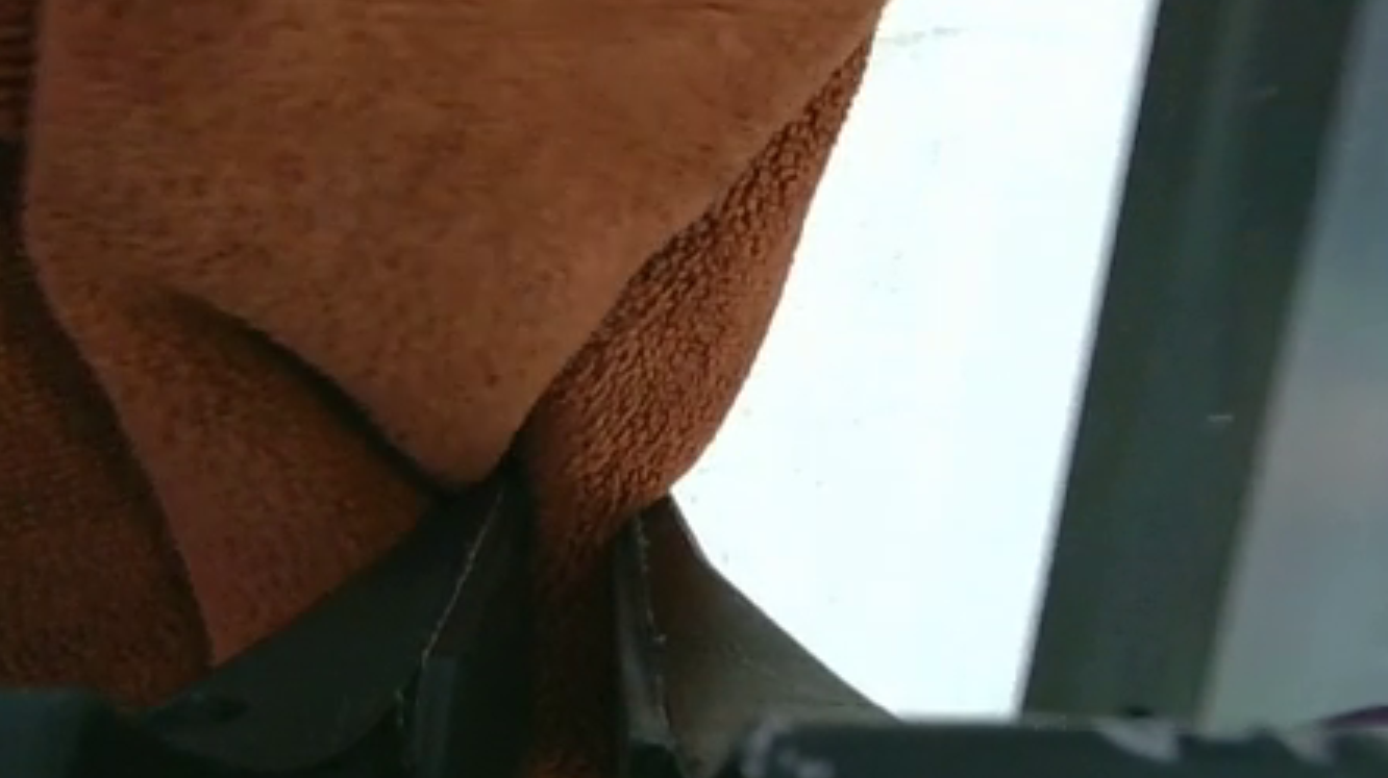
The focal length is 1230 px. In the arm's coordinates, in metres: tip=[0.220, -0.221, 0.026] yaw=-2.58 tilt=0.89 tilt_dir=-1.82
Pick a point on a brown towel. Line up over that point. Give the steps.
Brown towel: at (236, 73)
Where the gripper would land: (488, 445)
Offset right in the image ≈ -0.046 m
Offset up in the image ≈ 0.053 m
Image right, in the arm's axes = (cos(yaw), sin(yaw)) = (cos(-2.58), sin(-2.58)) = (-0.846, -0.533)
Image up, in the arm's axes = (-sin(yaw), cos(yaw)) = (0.533, -0.846)
Move = offset right × image right + offset up × image up = -0.046 × (-0.846, -0.533) + 0.053 × (0.533, -0.846) = (0.067, -0.020) m
Goal = tip + move = (0.220, -0.221) + (0.067, -0.020) = (0.287, -0.241) m
Distance to move = √(0.067² + (-0.020)²) = 0.070 m
Lined up before the move (within 0.02 m)? 0.070 ≥ 0.02, so no
